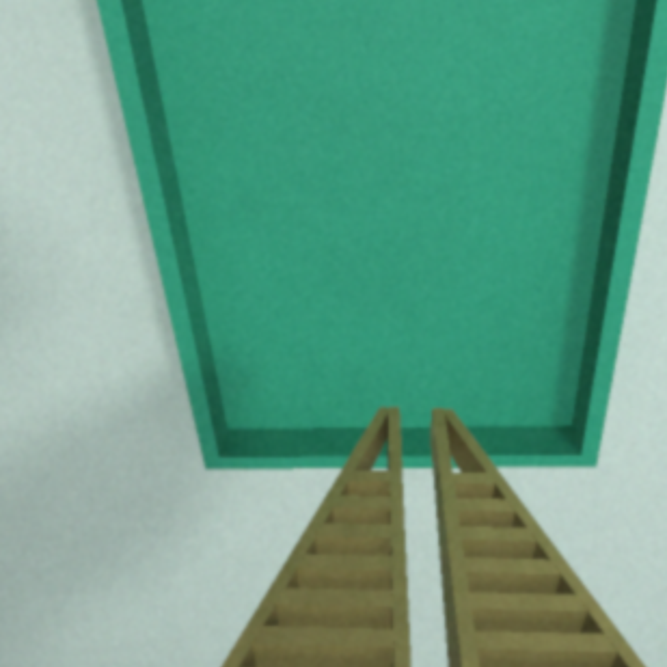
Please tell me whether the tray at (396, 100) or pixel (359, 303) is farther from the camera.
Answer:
Pixel (359, 303).
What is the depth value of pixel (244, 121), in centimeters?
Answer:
21.5 cm.
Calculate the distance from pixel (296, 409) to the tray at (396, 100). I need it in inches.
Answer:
5.8 in.
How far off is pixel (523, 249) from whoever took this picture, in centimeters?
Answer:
23.7 cm.
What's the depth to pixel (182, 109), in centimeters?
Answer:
21.4 cm.
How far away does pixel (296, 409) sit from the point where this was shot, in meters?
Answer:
0.295 m.
